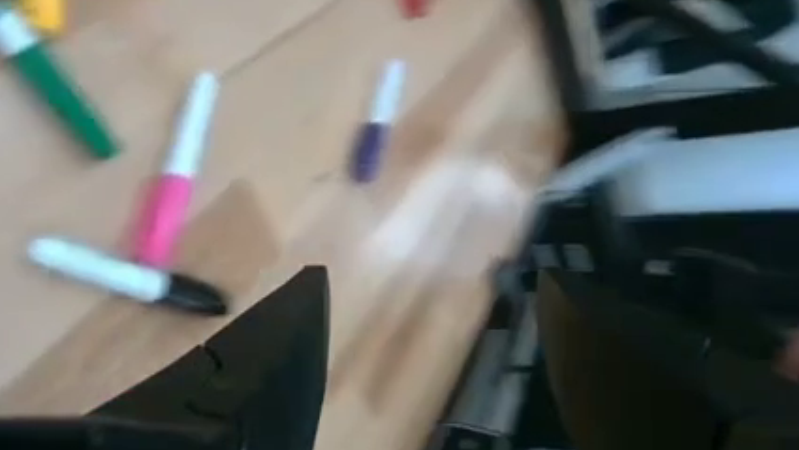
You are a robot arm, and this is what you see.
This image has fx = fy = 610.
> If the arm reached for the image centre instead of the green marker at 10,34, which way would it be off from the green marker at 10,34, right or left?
Right.
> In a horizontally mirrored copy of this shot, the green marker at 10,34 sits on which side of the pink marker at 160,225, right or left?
Right.
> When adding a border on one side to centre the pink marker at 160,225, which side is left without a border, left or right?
Right.
